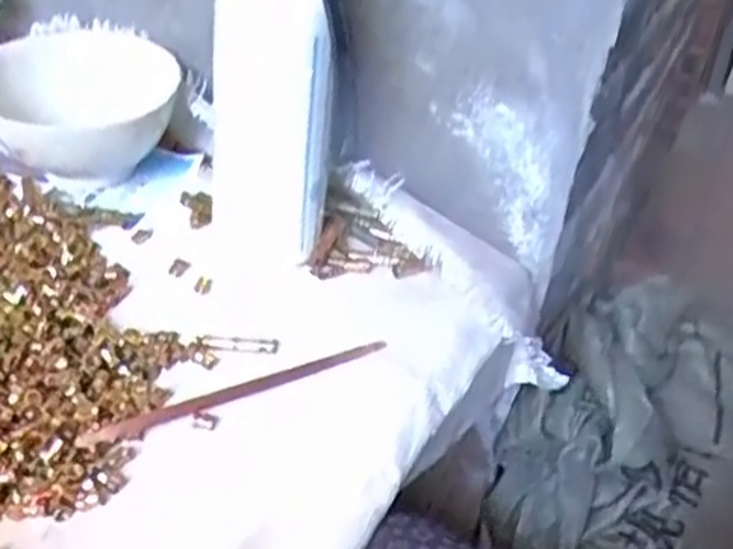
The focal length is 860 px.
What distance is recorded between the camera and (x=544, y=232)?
0.62m

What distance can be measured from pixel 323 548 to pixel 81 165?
0.34 meters

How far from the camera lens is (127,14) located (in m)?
0.67

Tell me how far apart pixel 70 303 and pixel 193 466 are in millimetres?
143

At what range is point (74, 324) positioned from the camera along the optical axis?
513 mm

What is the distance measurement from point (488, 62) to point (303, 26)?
0.14m

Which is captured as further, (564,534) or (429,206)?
(564,534)

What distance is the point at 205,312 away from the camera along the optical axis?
550 mm

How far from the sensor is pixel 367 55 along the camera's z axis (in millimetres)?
611

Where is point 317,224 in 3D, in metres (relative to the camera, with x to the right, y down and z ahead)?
(-0.033, -0.034, 0.581)

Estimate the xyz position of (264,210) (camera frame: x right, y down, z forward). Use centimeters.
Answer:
(-6.9, -4.3, 58.1)

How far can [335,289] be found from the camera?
1.866 feet

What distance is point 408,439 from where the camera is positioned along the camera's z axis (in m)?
0.48

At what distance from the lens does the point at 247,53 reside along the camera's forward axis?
0.52 meters

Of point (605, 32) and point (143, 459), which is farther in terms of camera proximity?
point (605, 32)

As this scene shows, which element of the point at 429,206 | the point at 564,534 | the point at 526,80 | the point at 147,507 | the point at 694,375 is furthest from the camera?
the point at 694,375

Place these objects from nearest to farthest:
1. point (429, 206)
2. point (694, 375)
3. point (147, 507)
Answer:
point (147, 507)
point (429, 206)
point (694, 375)

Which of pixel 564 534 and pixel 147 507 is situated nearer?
pixel 147 507

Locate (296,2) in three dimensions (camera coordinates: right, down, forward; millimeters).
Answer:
(-38, -149, 475)

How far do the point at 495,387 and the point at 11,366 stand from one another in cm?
32.3

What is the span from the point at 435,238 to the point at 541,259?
9.3 centimetres

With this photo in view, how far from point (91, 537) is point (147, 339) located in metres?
0.14

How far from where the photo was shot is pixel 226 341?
527mm
